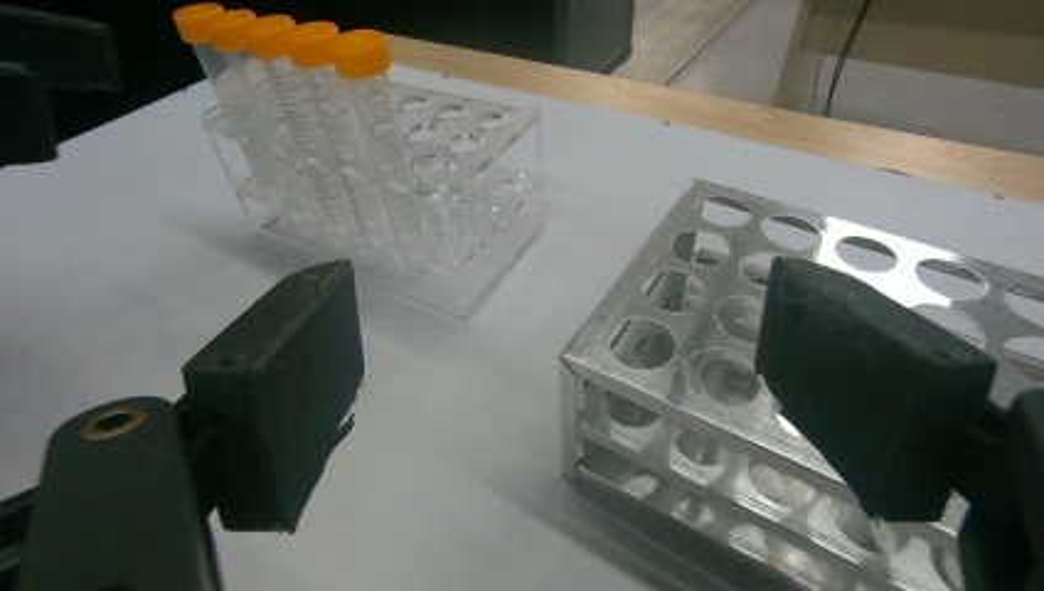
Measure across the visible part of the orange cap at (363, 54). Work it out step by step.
Actual span: about 2.0 cm
Endpoints: (336, 54), (390, 54)
Apparent span = 390 - 336 = 54 px
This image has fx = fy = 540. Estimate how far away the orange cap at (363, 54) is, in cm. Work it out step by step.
Distance = focal length * actual span / apparent span = 540 * 2.0 / 54 = 20.0 cm
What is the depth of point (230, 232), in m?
0.32
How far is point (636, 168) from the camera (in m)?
0.35
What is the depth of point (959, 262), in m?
0.17
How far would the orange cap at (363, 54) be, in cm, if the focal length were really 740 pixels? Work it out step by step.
Distance = focal length * actual span / apparent span = 740 * 2.0 / 54 = 27.4 cm
